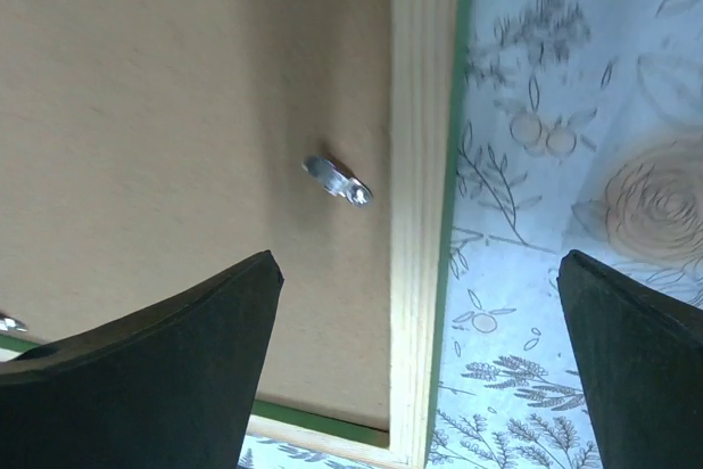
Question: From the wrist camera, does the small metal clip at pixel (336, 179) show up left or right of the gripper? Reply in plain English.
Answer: Left for the small metal clip at pixel (336, 179).

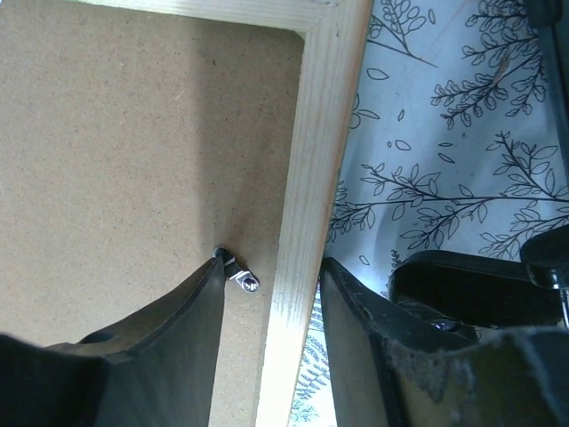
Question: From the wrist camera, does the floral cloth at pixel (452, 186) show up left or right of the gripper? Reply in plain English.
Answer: Right for the floral cloth.

